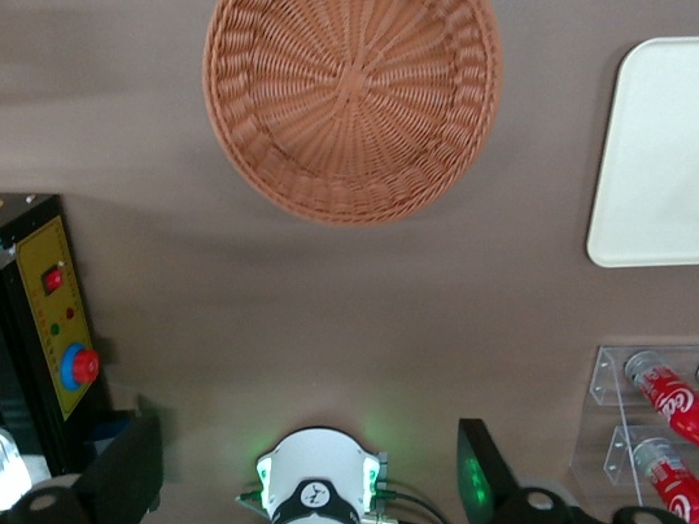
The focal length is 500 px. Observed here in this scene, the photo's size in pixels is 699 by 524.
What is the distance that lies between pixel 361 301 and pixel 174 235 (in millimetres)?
251

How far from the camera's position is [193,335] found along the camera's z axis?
0.683 metres

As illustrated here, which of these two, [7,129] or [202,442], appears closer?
[7,129]

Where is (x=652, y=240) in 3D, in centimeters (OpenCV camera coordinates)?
(38.3, -2.7, 63.0)

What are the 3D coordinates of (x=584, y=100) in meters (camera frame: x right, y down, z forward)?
(0.262, -0.180, 0.559)

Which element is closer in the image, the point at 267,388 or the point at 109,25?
the point at 109,25

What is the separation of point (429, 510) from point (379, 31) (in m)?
0.723

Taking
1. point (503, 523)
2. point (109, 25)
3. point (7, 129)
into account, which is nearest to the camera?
point (503, 523)

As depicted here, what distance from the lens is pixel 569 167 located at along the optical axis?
0.592 metres

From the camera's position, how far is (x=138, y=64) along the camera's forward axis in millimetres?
538

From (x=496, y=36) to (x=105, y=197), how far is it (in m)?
0.469

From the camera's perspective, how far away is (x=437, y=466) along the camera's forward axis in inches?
31.25

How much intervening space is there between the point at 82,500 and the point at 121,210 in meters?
0.551

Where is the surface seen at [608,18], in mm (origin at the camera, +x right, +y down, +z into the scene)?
(272, -255, 524)

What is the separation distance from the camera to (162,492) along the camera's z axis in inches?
31.92

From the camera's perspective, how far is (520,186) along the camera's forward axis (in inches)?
23.65

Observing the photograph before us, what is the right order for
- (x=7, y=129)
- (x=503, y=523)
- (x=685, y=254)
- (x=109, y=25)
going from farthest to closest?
(x=685, y=254) → (x=7, y=129) → (x=109, y=25) → (x=503, y=523)

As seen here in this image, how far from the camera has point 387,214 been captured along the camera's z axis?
560 millimetres

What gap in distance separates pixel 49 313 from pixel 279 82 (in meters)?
0.369

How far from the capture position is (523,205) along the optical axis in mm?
611

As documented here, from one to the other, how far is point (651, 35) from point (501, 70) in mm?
184

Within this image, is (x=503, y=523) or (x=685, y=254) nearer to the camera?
(x=503, y=523)

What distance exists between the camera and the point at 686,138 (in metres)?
0.575
